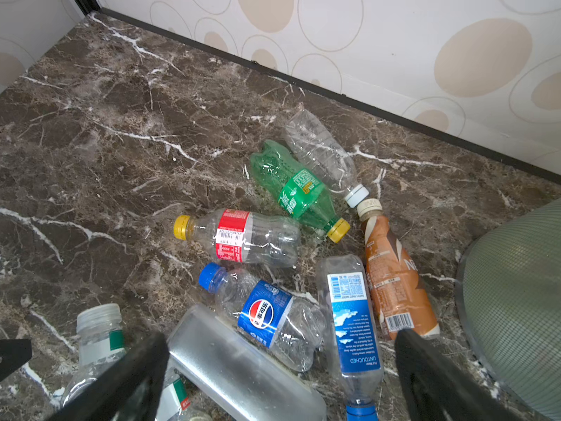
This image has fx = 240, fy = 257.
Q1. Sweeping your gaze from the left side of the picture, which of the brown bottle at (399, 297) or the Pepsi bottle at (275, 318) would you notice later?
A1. the brown bottle

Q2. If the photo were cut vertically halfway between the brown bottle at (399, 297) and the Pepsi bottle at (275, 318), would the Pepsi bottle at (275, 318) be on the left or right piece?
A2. left

